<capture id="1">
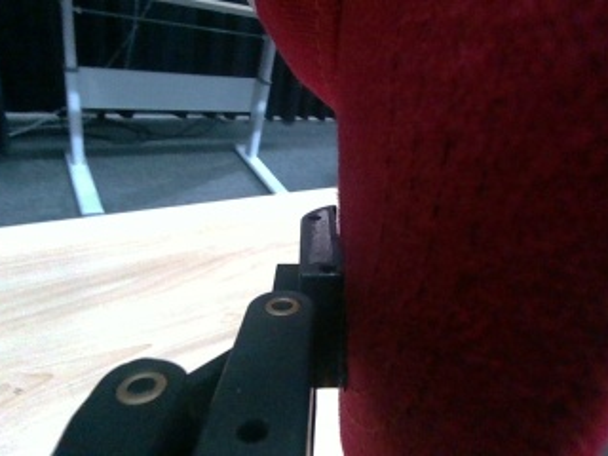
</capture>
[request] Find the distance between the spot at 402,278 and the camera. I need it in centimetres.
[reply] roughly 6.5 cm
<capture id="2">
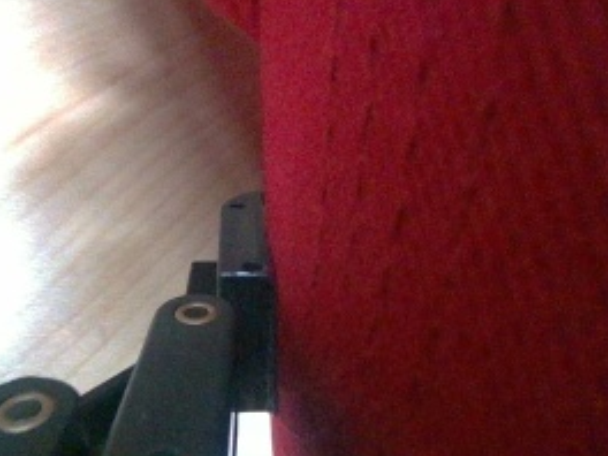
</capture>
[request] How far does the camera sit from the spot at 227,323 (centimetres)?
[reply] roughly 7.2 cm
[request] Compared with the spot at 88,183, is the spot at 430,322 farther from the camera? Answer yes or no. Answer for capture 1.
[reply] no
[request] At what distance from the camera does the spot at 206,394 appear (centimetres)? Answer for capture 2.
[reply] roughly 5.8 cm
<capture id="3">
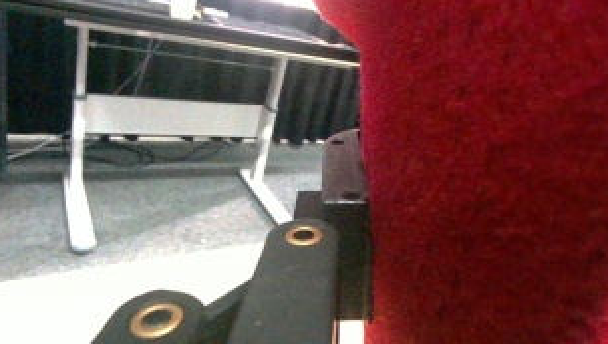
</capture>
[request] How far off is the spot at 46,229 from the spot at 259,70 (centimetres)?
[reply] roughly 102.1 cm
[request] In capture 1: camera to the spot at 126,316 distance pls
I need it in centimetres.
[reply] roughly 35.6 cm
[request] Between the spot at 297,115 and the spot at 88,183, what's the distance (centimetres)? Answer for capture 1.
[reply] roughly 129.5 cm
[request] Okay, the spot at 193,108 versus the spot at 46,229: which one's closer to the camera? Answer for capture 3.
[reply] the spot at 46,229
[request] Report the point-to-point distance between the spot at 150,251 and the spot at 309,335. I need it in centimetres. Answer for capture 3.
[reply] roughly 142.5 cm
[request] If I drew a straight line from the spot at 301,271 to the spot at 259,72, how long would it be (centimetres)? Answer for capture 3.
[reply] roughly 192.9 cm
